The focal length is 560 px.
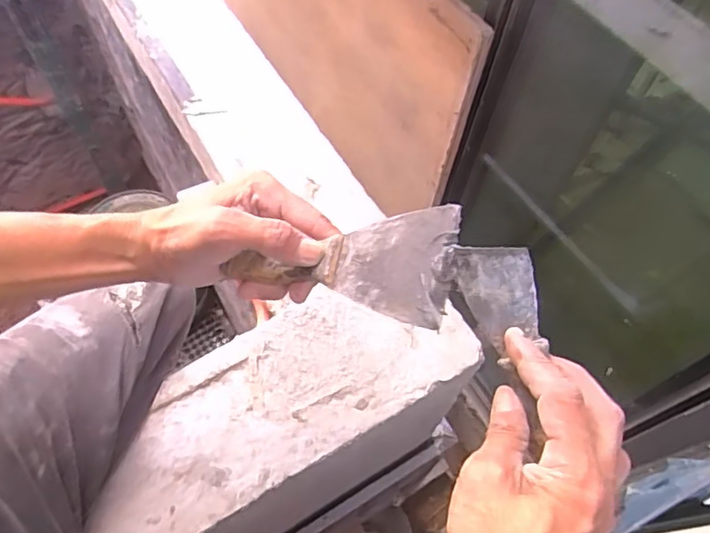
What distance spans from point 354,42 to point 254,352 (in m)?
0.735

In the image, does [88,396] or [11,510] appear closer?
[11,510]

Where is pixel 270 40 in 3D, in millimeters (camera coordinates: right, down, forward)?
(-208, -559, 1393)

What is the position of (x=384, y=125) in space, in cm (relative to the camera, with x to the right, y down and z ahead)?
(5.8, -27.4, 109.3)

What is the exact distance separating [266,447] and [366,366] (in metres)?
0.129

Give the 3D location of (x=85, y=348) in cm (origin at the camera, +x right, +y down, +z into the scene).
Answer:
(-24.2, 7.3, 50.5)

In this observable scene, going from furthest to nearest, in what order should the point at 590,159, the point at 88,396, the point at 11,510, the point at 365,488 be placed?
1. the point at 590,159
2. the point at 365,488
3. the point at 88,396
4. the point at 11,510

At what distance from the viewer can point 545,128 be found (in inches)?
41.81

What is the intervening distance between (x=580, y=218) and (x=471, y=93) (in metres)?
0.938

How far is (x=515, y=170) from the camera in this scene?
46.87 inches

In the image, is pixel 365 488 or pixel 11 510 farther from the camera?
pixel 365 488

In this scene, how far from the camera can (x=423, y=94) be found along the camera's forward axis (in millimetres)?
912

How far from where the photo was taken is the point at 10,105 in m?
1.671

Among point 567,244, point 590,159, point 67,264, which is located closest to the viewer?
point 67,264

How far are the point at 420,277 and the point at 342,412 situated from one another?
284mm

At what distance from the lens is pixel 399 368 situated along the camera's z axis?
0.598m

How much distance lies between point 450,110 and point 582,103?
0.312m

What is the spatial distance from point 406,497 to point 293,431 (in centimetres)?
114.1

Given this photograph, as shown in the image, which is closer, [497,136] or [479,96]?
[479,96]

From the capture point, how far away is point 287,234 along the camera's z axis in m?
0.343

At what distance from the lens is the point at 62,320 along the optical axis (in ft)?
1.699

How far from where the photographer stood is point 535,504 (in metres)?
0.275

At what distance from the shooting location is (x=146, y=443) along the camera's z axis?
1.781 feet
